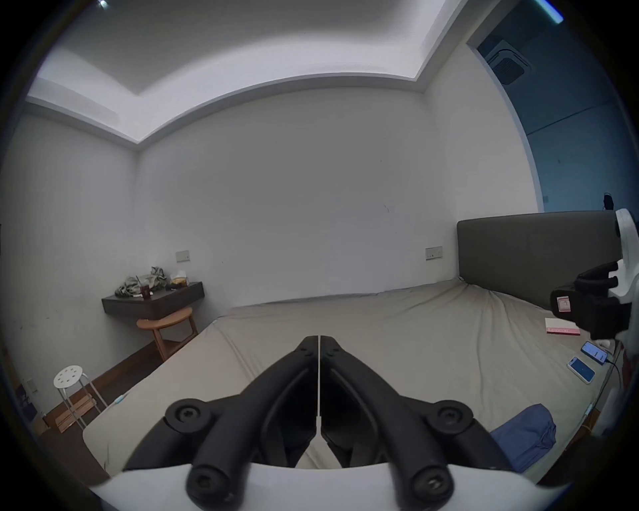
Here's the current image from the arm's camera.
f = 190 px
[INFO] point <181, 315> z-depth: 1.0 m
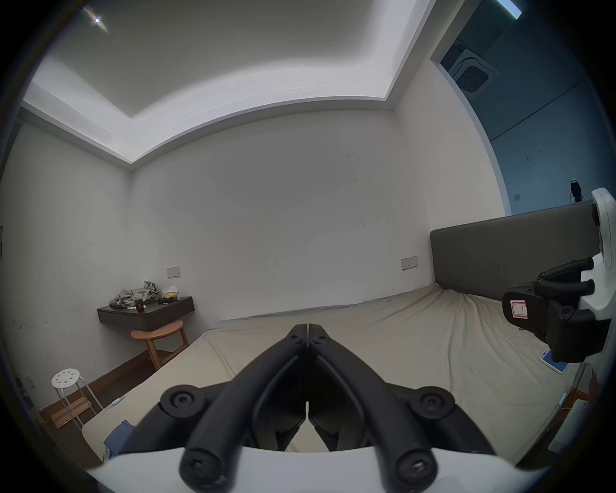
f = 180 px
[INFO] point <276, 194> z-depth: 1.5 m
